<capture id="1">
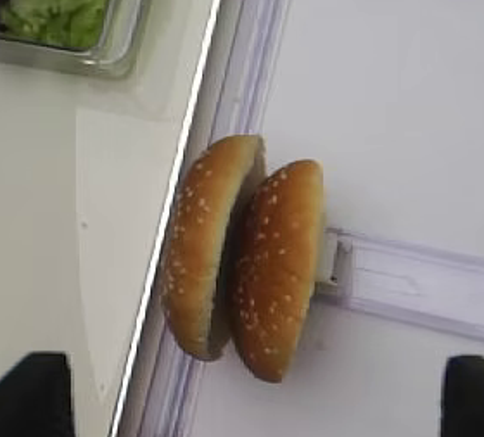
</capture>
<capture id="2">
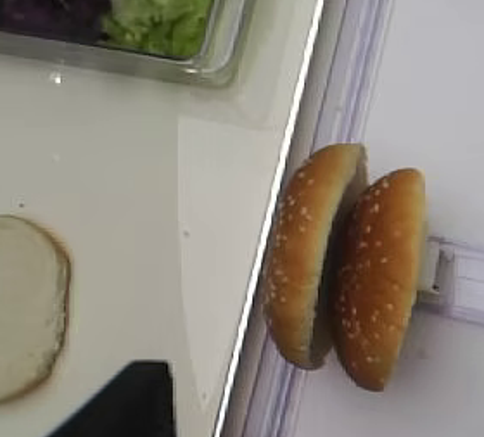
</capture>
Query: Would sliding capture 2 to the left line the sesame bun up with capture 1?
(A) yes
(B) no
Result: A
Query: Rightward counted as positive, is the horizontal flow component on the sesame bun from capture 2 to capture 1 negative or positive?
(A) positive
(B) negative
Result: B
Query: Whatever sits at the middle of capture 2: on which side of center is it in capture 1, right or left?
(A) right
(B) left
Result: B
